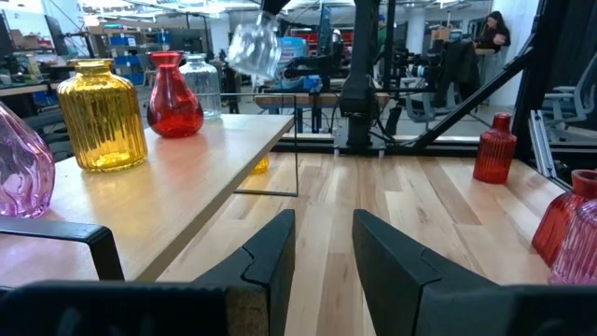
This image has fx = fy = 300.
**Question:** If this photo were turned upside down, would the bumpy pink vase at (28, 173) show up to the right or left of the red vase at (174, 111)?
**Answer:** right

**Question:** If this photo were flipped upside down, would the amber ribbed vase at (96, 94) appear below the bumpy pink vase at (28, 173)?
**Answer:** yes

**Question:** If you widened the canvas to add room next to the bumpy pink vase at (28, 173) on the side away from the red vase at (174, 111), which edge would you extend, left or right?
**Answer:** left

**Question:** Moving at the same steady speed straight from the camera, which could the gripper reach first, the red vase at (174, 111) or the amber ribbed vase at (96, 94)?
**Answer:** the amber ribbed vase

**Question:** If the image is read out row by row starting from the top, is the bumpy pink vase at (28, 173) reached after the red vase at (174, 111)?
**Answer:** yes

